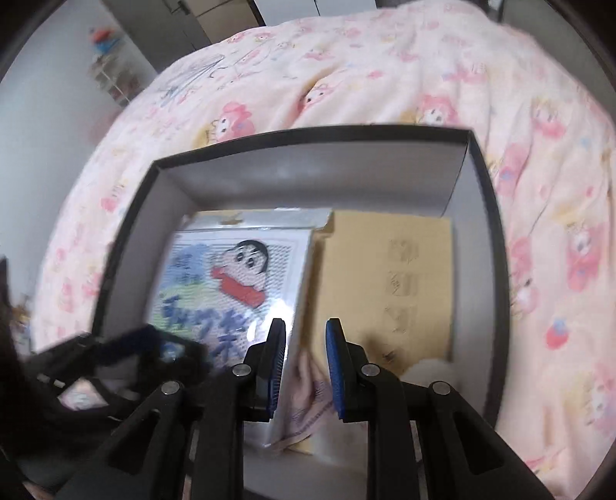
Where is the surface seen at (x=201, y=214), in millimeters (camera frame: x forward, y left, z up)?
(240, 114, 53)

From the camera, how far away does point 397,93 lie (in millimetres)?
240

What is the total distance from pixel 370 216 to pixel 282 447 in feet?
0.66

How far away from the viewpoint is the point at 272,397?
0.229ft

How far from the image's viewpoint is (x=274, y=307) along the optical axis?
0.551 ft

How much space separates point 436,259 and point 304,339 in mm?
122

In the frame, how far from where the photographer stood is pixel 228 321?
0.17 metres

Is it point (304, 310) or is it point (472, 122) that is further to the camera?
point (472, 122)

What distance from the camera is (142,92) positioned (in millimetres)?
773

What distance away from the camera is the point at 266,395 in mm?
68

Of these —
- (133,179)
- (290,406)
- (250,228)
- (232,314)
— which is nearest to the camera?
(290,406)

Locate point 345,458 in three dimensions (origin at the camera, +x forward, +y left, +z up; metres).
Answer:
(0.110, -0.025, -0.122)

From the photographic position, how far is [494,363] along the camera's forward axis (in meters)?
0.08

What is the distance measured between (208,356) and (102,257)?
370 millimetres

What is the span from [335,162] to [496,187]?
16.5 centimetres

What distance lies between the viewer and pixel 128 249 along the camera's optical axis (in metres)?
0.19

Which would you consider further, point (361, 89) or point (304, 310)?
point (361, 89)

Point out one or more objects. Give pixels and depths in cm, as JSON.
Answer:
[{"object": "tan cardboard sheet", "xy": [389, 284], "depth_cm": 17.6}, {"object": "pink cloth", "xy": [308, 400], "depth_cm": 15.2}, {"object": "bedspread", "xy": [346, 77], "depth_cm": 27.5}, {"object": "cartoon bead-art packet", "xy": [227, 292], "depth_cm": 18.4}]
